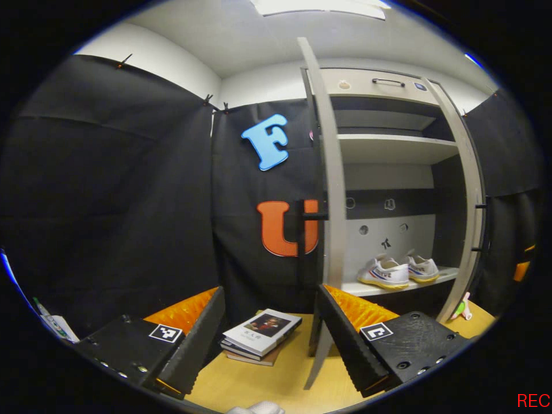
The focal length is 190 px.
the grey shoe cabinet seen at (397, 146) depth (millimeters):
408
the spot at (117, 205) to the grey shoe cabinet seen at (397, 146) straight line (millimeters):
909
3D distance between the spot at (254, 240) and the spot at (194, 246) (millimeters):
281
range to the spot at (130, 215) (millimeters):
503
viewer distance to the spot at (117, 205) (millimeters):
459
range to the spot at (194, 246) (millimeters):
740
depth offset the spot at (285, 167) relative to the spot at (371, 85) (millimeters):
501
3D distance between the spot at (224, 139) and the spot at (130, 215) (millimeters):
627
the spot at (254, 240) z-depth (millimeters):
846
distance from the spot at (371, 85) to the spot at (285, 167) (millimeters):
571
